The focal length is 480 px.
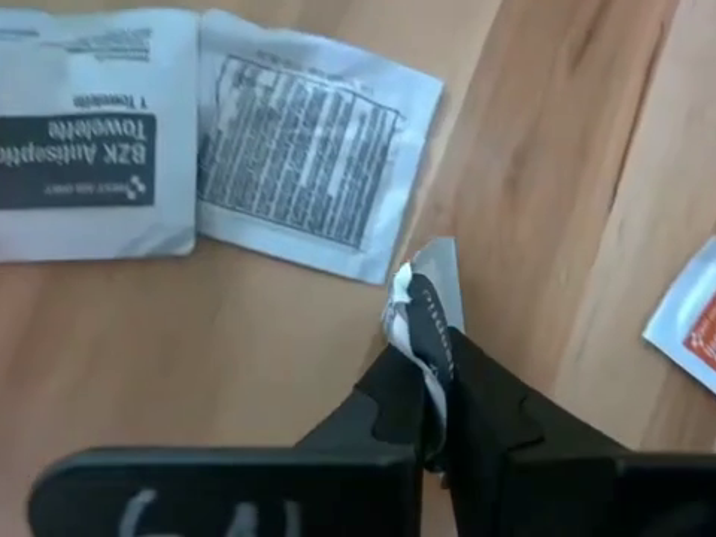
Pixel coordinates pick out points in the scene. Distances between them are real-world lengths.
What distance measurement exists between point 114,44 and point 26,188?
3.6 cm

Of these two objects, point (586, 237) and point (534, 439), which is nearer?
point (534, 439)

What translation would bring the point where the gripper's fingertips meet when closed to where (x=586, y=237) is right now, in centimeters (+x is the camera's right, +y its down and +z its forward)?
(3.7, -2.8, 0.3)

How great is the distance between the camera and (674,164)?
114 mm

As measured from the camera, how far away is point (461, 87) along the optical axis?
113 millimetres

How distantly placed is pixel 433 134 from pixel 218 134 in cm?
4.8

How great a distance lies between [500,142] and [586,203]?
0.025m

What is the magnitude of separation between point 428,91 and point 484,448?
0.080 metres

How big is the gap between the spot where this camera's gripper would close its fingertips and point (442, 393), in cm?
2.7

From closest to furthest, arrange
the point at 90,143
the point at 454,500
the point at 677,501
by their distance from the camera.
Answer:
the point at 677,501, the point at 454,500, the point at 90,143

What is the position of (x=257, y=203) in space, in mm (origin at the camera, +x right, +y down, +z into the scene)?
(-22, -14, 106)

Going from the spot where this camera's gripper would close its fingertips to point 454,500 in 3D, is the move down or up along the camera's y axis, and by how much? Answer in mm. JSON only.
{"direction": "down", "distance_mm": 21}

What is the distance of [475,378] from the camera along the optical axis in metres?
0.077

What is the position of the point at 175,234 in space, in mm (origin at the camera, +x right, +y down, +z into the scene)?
(-39, -7, 105)

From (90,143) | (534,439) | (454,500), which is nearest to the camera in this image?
(534,439)

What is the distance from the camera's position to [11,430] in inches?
3.99

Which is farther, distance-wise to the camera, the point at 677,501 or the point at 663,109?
the point at 663,109

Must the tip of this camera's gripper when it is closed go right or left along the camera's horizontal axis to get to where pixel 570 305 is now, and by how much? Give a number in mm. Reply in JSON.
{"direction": "right", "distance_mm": 32}

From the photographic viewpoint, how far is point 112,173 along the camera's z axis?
106mm

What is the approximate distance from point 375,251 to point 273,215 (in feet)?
0.076

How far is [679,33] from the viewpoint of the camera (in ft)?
0.385

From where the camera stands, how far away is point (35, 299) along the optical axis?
0.341 feet

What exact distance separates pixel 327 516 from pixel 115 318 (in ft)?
0.279

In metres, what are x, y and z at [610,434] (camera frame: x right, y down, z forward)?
(0.058, 0.038, 0.107)

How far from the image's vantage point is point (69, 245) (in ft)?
0.342

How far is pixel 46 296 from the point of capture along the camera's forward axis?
0.104 metres
